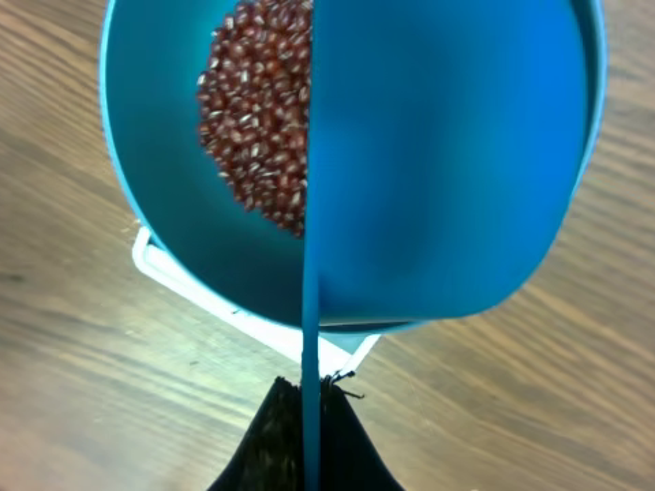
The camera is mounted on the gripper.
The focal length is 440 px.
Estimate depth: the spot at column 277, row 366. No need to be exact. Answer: 0.29 m
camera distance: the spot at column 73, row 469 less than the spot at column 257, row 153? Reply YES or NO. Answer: NO
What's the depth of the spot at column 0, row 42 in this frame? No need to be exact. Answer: 0.26 m
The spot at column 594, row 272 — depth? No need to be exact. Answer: 0.25 m
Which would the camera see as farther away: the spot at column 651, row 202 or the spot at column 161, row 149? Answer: the spot at column 651, row 202
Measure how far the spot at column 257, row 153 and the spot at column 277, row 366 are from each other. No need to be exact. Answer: 0.16 m
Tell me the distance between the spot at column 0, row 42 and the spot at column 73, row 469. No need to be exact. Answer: 0.31 m
